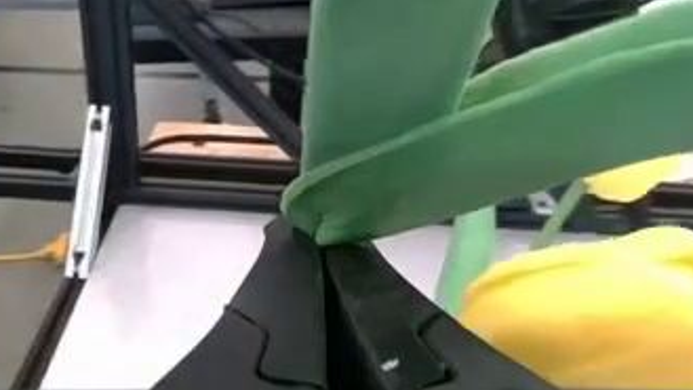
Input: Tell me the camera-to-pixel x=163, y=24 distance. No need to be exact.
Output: 55 centimeters
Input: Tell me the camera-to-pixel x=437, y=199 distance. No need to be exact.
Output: 11 centimeters
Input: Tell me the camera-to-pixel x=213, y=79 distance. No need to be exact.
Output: 58 centimeters
